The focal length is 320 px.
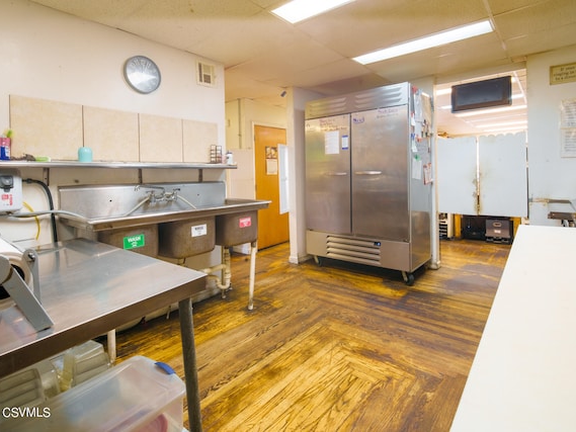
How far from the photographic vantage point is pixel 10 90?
195 cm

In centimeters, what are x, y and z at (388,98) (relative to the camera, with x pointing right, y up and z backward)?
(104, 122, -337)

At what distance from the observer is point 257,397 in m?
1.75

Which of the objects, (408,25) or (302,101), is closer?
(408,25)

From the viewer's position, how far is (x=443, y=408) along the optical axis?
1.65m

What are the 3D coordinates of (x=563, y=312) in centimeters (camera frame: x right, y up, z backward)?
(64, -22, -75)

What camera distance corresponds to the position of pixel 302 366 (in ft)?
6.63

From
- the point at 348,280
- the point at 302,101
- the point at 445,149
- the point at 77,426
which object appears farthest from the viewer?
the point at 445,149

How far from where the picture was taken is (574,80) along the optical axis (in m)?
3.02

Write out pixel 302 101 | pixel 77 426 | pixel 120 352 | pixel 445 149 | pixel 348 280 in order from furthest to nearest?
pixel 445 149 > pixel 302 101 > pixel 348 280 > pixel 120 352 > pixel 77 426

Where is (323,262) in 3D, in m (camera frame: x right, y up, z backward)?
(0.47, -0.62, -4.33)

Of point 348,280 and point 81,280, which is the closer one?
point 81,280

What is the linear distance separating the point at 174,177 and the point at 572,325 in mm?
2759

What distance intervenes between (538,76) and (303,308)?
126 inches

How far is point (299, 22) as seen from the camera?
243 centimetres

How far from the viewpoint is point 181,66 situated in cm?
288

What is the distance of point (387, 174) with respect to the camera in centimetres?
345

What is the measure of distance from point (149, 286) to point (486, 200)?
5.74m

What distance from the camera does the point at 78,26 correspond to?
2229 mm

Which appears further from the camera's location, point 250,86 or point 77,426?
point 250,86

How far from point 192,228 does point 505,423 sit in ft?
7.25

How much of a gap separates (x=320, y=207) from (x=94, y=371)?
3029 mm

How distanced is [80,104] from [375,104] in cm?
271
